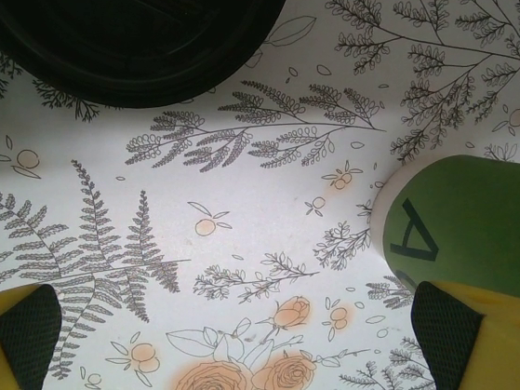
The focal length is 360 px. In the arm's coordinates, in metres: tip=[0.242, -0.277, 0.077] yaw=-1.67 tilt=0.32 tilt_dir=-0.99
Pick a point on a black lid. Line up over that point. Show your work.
Black lid: at (123, 24)
Going straight down, the gripper lands at: (196, 213)
Offset right in the image ≈ -0.023 m
Offset up in the image ≈ 0.073 m
Image right, in the arm's axes = (cos(yaw), sin(yaw)) = (cos(-1.67), sin(-1.67)) = (-0.099, -0.995)
Image up, in the arm's axes = (-sin(yaw), cos(yaw)) = (0.995, -0.099)
Move = offset right × image right + offset up × image up = -0.023 × (-0.099, -0.995) + 0.073 × (0.995, -0.099) = (0.075, 0.016) m
Target = tip + move = (0.242, -0.277) + (0.075, 0.016) = (0.317, -0.261) m
Length of the move = √(0.075² + 0.016²) = 0.077 m
Already lined up (within 0.02 m)? 0.077 ≥ 0.02, so no
